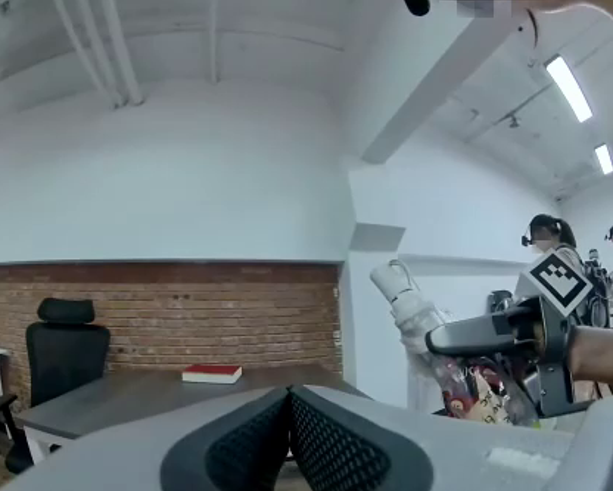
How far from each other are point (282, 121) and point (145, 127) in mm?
1170

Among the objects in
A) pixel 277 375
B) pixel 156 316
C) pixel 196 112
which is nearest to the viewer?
pixel 277 375

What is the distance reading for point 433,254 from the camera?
1917mm

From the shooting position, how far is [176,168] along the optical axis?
1466 mm

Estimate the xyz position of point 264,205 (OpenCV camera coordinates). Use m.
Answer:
(-0.296, -0.286, 1.562)

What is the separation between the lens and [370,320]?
146.4cm

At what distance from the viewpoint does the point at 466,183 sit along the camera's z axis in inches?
97.56

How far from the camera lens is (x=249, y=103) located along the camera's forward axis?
185.4 centimetres

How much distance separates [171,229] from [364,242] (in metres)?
1.333

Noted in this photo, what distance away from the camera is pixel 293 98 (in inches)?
79.70

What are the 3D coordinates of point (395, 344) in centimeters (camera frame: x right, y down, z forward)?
(65.4, 70.1, 146.1)

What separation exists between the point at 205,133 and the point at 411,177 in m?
1.953

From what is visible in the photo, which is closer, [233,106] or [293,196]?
[293,196]

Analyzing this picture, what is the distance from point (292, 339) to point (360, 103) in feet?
6.175

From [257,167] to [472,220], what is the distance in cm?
238.4

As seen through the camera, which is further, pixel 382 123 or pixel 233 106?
pixel 233 106

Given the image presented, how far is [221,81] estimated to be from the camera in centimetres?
187.2

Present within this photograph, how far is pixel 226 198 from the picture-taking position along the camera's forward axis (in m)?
1.501

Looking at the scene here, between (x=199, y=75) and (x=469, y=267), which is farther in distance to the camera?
(x=469, y=267)

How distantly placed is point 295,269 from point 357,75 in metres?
1.674

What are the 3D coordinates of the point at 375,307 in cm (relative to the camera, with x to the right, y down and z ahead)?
(48.8, 43.1, 150.4)

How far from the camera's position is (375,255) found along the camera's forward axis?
1.634 m

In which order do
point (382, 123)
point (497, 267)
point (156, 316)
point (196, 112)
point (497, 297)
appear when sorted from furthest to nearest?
point (497, 267)
point (497, 297)
point (196, 112)
point (382, 123)
point (156, 316)
